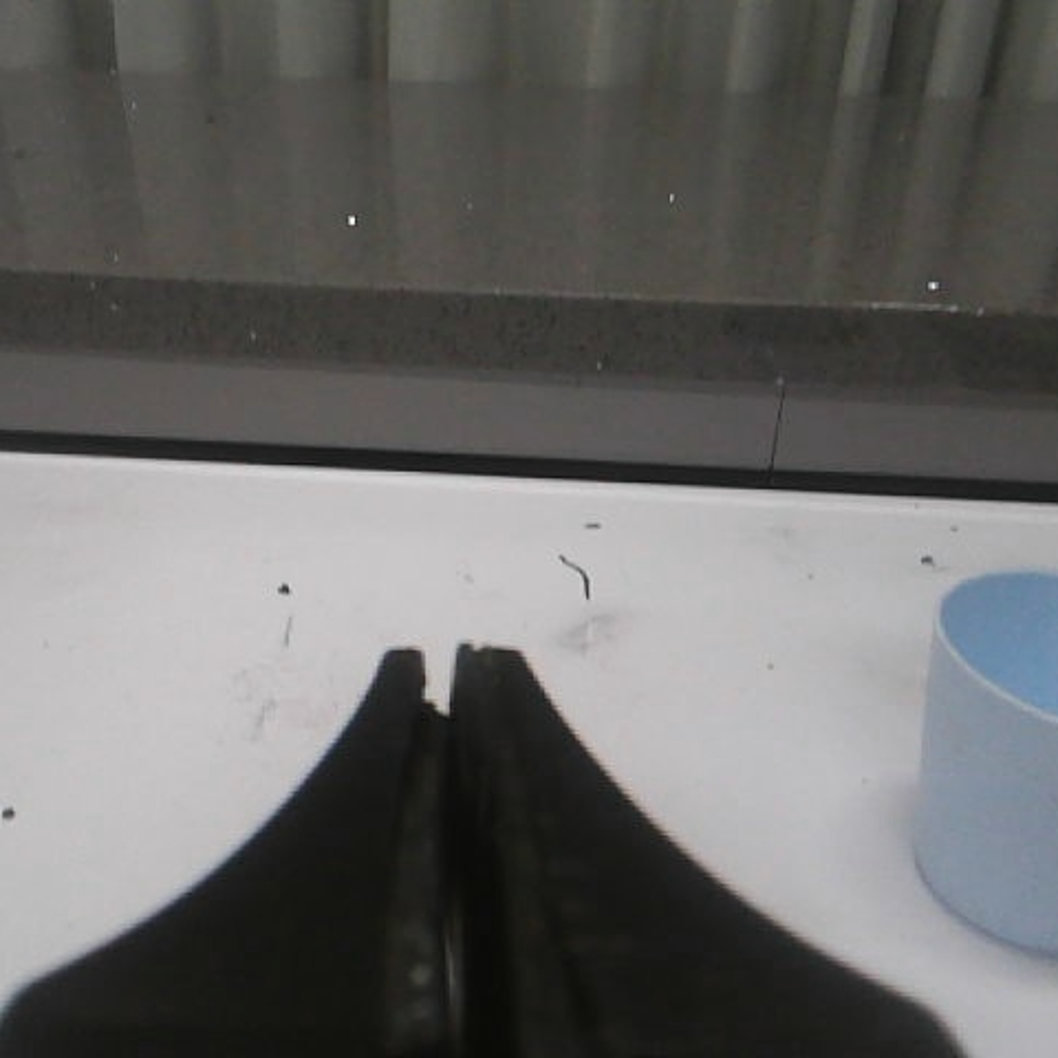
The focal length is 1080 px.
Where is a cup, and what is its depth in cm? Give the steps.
Location: (1037, 827)
Endpoints: (1037, 571), (1037, 948)
Apparent size = 948 - 571 = 377 px
Actual size ≈ 10.4 cm
Distance = focal length × actual size / apparent size = 1080 × 10.4 / 377 = 29.8 cm
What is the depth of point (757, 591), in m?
0.46
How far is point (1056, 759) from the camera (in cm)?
26.5
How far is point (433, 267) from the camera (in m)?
0.54
